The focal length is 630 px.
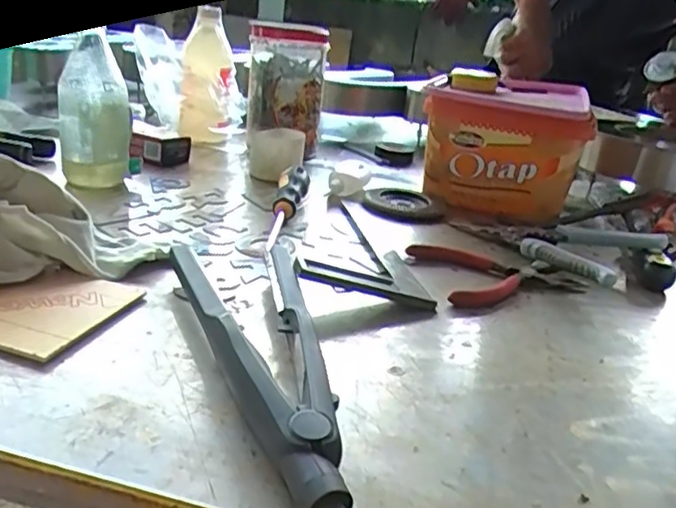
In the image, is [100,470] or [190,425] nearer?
[100,470]

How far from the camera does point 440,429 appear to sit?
349 mm

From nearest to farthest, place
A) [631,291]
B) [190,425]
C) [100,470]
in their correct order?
[100,470], [190,425], [631,291]

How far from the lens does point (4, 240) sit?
1.471 feet

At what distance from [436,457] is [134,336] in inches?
7.87

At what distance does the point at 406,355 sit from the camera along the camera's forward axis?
0.42m

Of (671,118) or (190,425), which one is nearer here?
(190,425)

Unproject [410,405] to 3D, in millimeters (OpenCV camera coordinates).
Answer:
(42, 87, 364)

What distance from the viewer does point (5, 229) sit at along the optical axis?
17.78 inches

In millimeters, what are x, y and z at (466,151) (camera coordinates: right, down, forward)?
(147, -117, 724)

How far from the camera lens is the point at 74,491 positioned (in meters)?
0.29

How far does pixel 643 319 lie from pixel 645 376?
0.357ft

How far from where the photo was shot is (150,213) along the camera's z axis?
0.60 meters

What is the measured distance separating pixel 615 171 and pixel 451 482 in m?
0.70

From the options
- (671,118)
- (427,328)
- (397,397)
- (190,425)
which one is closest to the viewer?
(190,425)

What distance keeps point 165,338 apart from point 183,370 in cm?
3.3

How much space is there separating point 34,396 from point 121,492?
3.29 inches

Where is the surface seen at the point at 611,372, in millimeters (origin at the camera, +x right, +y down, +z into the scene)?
(186, 80, 431)

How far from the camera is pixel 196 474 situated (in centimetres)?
29.7

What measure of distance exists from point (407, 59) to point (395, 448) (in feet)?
6.95

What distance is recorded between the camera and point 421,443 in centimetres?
33.6

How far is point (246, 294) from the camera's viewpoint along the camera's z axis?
0.48m

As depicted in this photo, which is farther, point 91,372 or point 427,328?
point 427,328
